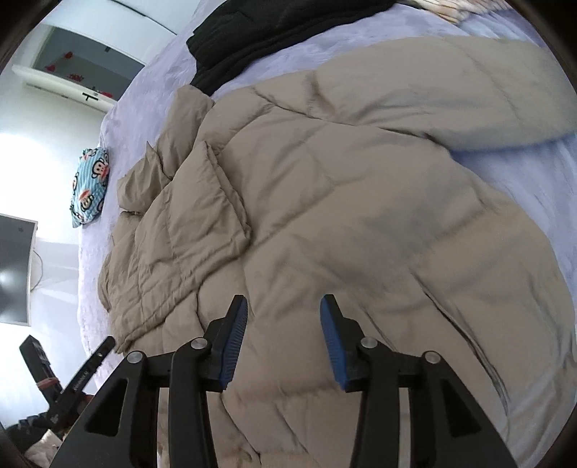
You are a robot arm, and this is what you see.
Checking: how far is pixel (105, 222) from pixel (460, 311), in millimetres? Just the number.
708

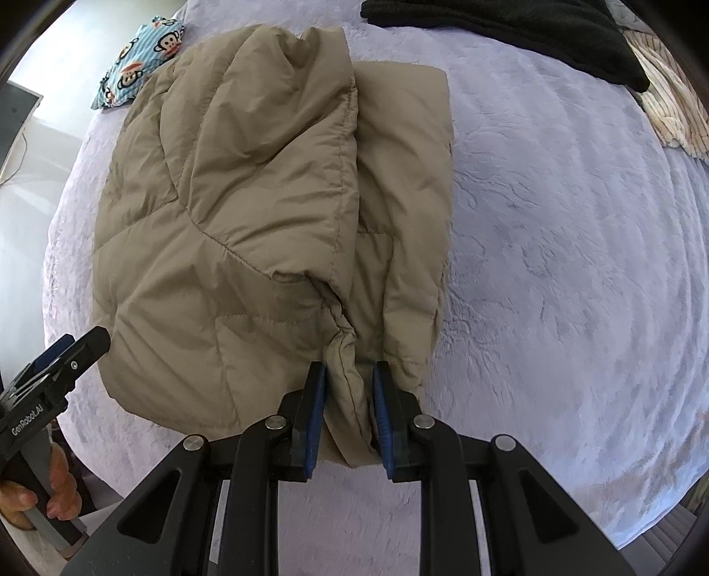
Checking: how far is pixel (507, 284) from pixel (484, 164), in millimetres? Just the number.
89

